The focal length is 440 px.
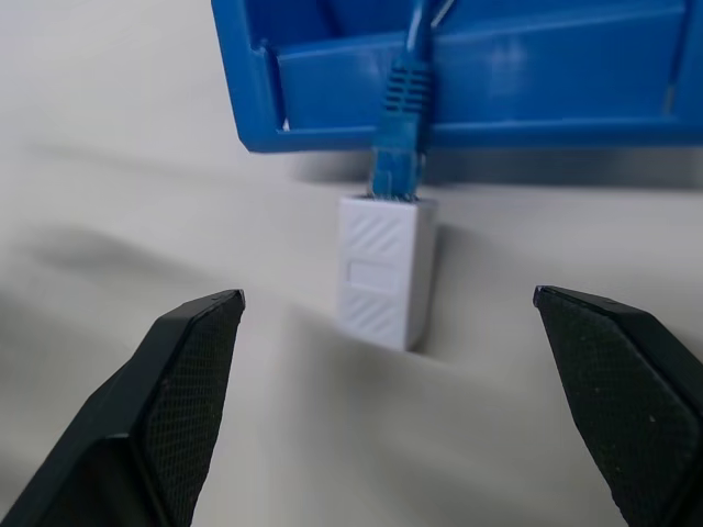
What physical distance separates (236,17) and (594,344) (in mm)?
112

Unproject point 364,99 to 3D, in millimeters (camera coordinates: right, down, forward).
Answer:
(4, -40, 106)

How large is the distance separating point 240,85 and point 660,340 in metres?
0.112

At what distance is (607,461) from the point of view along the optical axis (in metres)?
0.073

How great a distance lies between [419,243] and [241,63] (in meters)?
0.068

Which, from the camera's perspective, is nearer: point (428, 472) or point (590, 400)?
point (590, 400)

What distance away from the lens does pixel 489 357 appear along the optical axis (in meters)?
0.118

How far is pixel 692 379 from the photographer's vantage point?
0.201 ft

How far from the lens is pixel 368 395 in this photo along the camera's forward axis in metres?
0.127

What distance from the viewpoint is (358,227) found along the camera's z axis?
104mm

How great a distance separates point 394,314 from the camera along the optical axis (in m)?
0.106

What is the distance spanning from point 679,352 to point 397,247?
0.183 feet

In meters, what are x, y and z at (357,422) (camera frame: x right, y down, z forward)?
(0.003, 0.046, 0.125)

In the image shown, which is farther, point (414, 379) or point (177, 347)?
point (414, 379)

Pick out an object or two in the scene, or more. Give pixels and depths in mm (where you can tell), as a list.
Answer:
- blue cable [398,121]
- white coupler [385,284]: 105 mm

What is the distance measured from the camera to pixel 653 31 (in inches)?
3.09

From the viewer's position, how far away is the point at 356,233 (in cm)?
10.5

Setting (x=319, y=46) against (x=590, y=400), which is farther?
(x=319, y=46)
